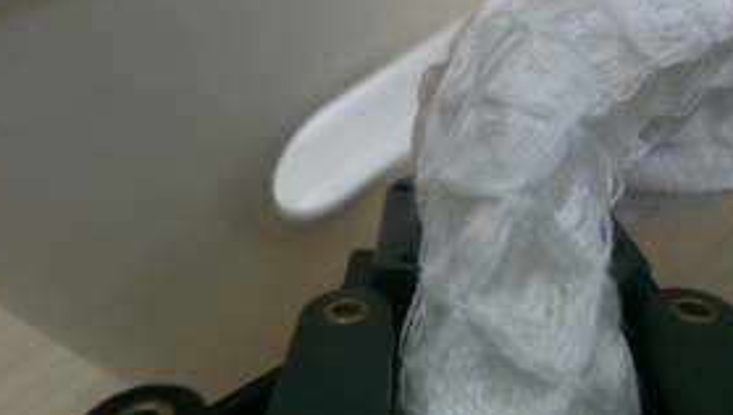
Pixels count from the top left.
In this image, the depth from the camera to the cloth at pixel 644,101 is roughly 2.9 in.
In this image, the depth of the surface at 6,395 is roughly 7.5 in.
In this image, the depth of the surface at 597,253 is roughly 2.7 in.
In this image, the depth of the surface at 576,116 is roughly 2.8 in.
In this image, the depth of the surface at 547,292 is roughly 2.6 in.
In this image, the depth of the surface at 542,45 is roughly 3.0 in.
